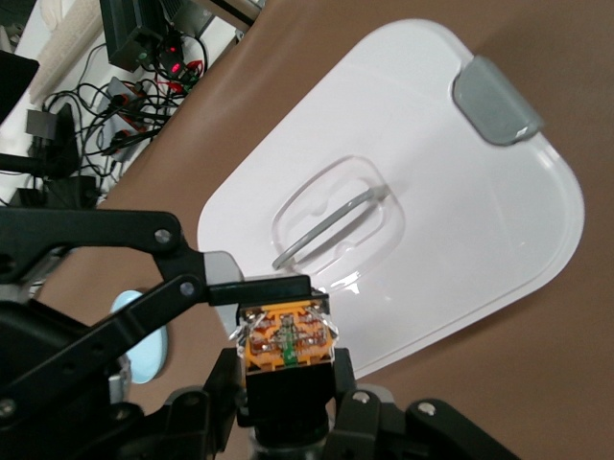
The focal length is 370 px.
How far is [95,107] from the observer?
2.794ft

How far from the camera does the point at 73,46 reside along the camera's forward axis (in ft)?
2.895

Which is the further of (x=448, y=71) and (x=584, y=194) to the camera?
(x=584, y=194)

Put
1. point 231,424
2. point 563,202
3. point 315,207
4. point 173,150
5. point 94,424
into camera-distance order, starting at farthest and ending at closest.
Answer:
point 173,150 → point 315,207 → point 563,202 → point 231,424 → point 94,424

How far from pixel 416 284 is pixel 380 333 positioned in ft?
0.171

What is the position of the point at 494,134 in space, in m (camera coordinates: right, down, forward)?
(0.125, -0.065, 0.248)

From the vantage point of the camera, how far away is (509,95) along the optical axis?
24.3 cm

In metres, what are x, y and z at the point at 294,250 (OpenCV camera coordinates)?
(-0.012, 0.015, 0.298)

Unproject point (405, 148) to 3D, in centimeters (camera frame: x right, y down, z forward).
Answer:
(7.4, -6.4, 28.6)

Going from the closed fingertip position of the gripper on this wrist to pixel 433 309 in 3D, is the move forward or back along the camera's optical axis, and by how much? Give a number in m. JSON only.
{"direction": "forward", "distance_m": 0.111}

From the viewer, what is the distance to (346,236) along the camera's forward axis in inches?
12.47

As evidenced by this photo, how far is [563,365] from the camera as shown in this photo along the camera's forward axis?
356 mm

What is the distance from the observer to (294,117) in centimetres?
34.5

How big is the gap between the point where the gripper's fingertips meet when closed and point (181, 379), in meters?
0.596

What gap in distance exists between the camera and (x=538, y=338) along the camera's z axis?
36.7 centimetres

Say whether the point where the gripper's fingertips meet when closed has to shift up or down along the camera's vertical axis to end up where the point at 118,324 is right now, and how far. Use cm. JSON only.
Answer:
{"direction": "up", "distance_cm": 3.1}

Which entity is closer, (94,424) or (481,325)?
(94,424)

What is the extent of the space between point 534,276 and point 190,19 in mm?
667

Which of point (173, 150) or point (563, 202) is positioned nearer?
point (563, 202)

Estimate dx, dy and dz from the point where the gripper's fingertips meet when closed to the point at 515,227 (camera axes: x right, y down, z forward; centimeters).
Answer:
(14.7, -6.2, 7.9)

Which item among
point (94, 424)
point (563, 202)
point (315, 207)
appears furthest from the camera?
point (315, 207)

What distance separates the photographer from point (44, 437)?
0.102 m

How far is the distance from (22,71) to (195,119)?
1.296 ft

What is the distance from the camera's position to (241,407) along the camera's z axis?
4.77 inches

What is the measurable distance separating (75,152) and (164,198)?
1.296ft

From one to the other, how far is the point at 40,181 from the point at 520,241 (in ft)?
3.742

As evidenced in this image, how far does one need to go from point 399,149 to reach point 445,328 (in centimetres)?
13.9
